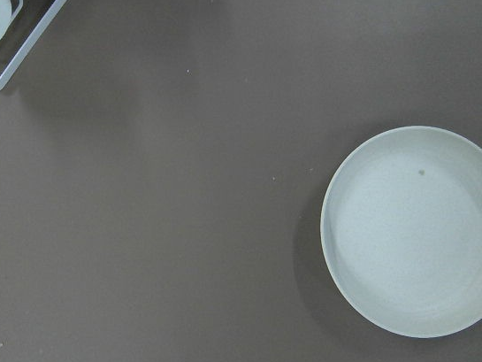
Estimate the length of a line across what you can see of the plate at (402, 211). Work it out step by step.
Real size ~ 20.6 cm
Edges: (401, 127), (401, 334)
Apparent size = 334 - 127 = 207 px
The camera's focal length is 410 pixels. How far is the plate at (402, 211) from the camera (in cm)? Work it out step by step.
Distance = focal length * real size / apparent size = 410 * 20.6 / 207 = 40.8 cm
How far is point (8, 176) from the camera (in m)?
0.446
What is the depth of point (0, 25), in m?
0.353
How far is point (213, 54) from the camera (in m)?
0.484
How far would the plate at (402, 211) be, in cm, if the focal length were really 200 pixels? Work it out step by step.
Distance = focal length * real size / apparent size = 200 * 20.6 / 207 = 19.9 cm
